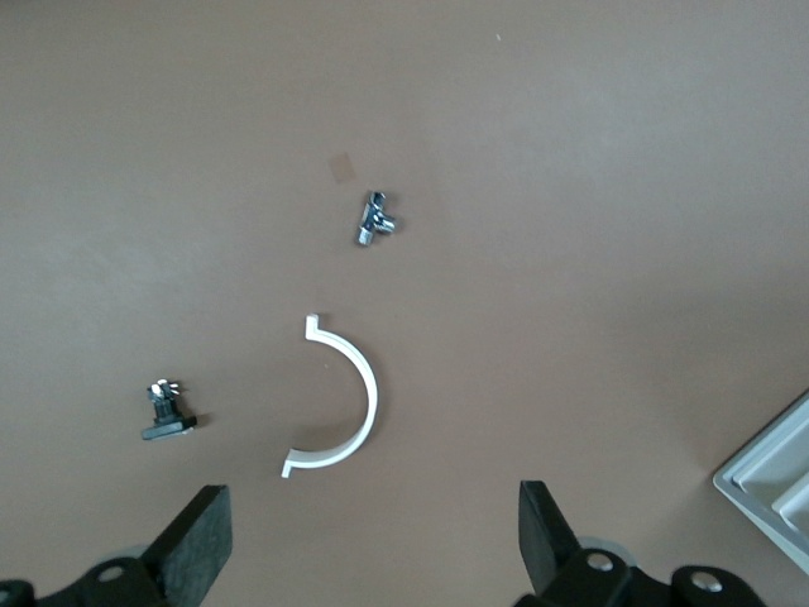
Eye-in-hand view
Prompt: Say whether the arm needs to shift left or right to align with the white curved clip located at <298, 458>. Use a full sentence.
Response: Relative to the gripper, the white curved clip located at <298, 458> is on the left.

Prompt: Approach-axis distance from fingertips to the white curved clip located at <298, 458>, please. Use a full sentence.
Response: The remaining forward travel before the fingers are even with the white curved clip located at <298, 458> is 0.398 m.

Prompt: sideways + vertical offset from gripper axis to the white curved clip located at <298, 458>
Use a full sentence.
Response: To center the white curved clip located at <298, 458> on the tool axis, the gripper moves 0.119 m left and 0.149 m down.

